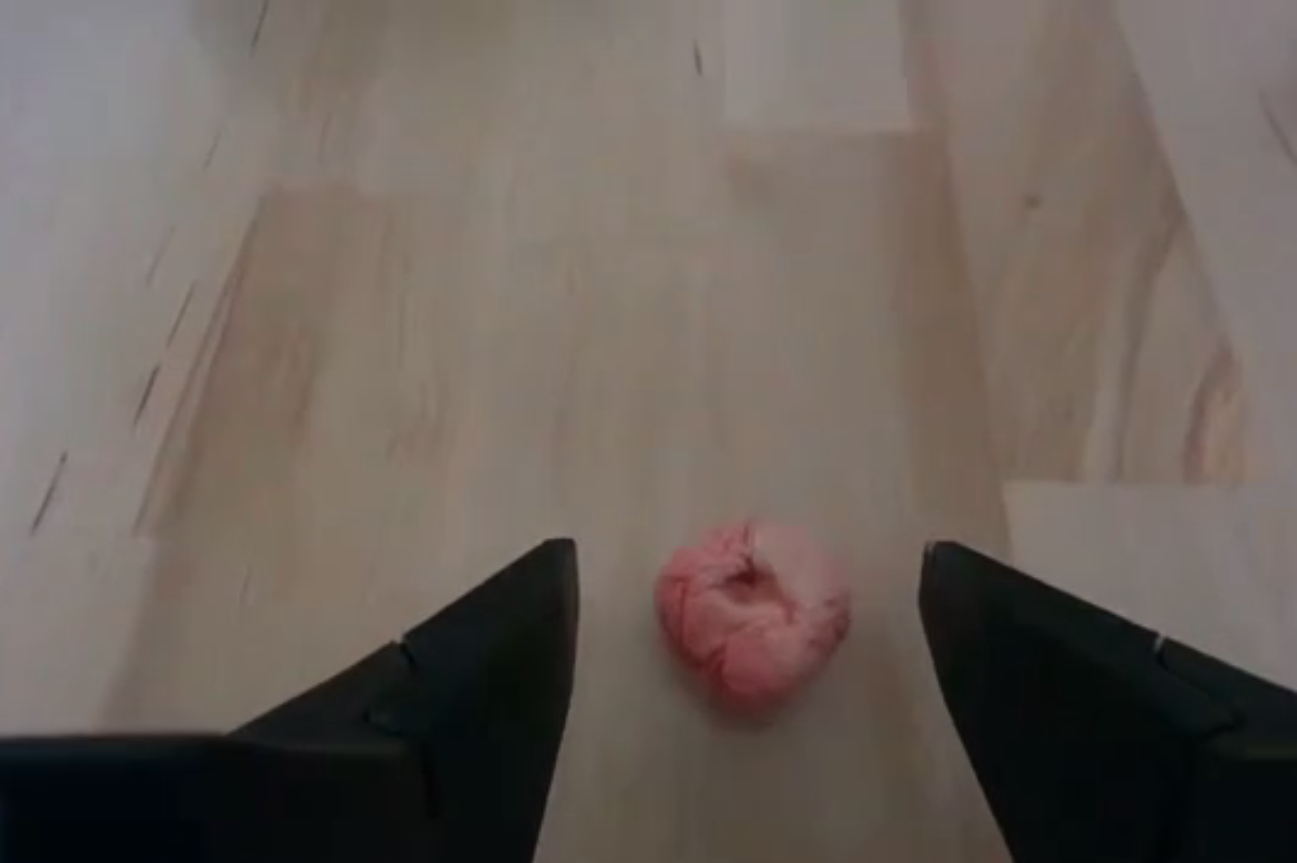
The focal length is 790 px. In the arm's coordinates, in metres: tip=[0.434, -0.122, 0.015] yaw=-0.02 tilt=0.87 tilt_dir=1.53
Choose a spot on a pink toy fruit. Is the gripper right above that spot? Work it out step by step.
Pink toy fruit: at (752, 608)
Going straight down, the gripper lands at: (750, 583)
Error right in the image ≈ -0.001 m
Error up in the image ≈ -0.004 m
Image right, in the arm's axes = (cos(yaw), sin(yaw)) = (cos(-0.02), sin(-0.02)) = (1.000, -0.020)
Image up, in the arm's axes = (-sin(yaw), cos(yaw)) = (0.020, 1.000)
Move = error right × image right + error up × image up = -0.001 × (1.000, -0.020) + (-0.004) × (0.020, 1.000) = (-0.001, -0.004) m
New position = tip + move = (0.434, -0.122) + (-0.001, -0.004) = (0.433, -0.126) m
Distance to move = √((-0.001)² + (-0.004)²) = 0.004 m
Lined up (within 0.02 m)? 0.004 < 0.02, so yes
